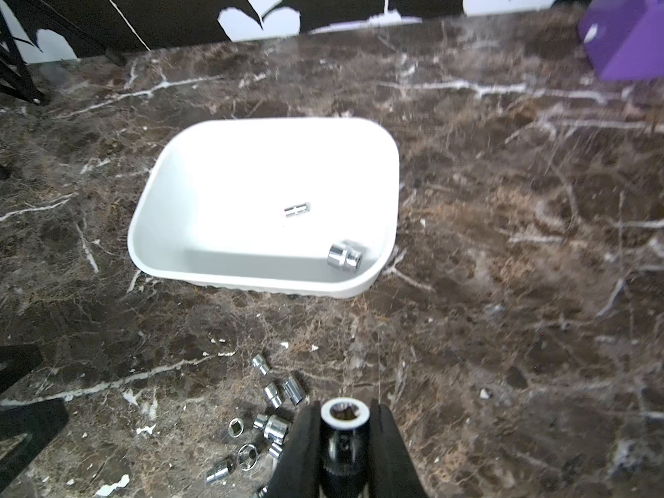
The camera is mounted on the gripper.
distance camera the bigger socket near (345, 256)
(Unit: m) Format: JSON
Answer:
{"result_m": 0.264}
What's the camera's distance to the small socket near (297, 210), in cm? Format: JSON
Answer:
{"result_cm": 30.4}
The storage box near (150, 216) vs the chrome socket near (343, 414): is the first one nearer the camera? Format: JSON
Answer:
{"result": false}
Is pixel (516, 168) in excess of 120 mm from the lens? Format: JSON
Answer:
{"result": true}
